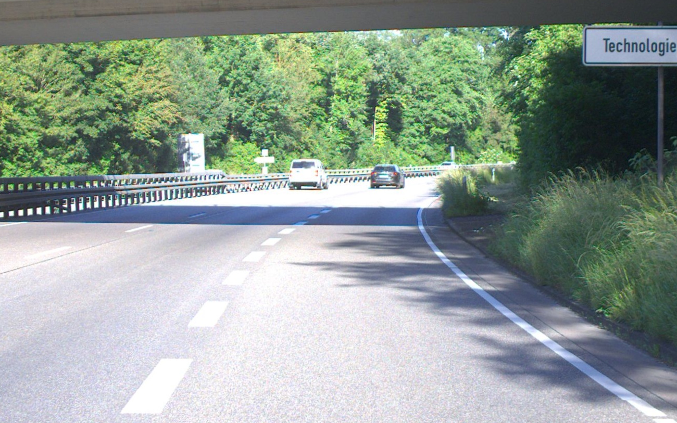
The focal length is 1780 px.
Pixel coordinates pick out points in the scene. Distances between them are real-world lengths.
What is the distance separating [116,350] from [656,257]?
5169 mm

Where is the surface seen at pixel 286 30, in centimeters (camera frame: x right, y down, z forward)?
(-138, -479, 4760)

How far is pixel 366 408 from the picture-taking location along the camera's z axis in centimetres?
1140

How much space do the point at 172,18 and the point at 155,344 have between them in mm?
30117

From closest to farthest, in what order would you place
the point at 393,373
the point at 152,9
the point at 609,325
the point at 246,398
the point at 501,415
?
the point at 501,415
the point at 246,398
the point at 393,373
the point at 609,325
the point at 152,9

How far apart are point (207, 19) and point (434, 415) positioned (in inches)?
1365

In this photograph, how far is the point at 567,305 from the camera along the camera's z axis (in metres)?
20.1

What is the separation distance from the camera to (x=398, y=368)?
13.7 metres

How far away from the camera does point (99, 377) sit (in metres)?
12.9

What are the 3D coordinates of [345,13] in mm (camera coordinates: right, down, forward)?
(176, -4902, 44321)

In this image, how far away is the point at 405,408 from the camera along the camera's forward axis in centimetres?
1144

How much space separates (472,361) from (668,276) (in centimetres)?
264

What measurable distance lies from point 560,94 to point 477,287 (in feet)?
109

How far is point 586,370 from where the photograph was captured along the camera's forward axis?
1379 centimetres

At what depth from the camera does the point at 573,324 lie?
57.8 feet

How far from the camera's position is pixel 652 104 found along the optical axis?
49802 millimetres

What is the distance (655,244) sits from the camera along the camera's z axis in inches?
658

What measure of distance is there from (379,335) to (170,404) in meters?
4.88

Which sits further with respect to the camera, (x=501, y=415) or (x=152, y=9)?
(x=152, y=9)

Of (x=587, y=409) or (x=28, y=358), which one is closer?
(x=587, y=409)

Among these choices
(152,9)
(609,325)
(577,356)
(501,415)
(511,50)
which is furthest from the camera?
(511,50)

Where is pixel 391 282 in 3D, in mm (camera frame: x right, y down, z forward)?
(702, 931, 23580)

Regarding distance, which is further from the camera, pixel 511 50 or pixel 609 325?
pixel 511 50
